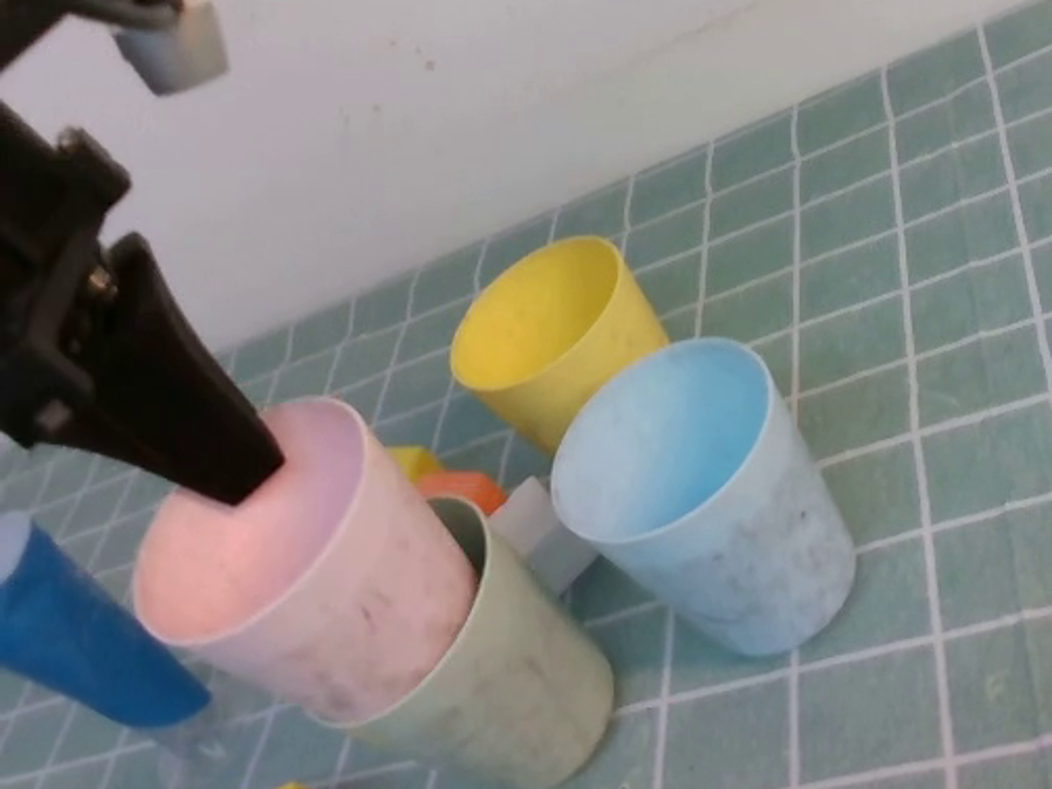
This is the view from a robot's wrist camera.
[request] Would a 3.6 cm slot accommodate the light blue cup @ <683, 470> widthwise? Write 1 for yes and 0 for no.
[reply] 0
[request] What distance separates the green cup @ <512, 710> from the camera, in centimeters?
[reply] 39.7 cm.
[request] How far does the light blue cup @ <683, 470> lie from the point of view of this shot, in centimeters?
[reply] About 43.9 cm.
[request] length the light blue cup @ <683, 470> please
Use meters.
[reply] I'd say 0.104 m.
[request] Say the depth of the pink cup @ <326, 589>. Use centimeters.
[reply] 34.0 cm from the camera.
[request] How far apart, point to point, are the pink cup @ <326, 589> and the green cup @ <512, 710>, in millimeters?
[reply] I'd say 88 mm.
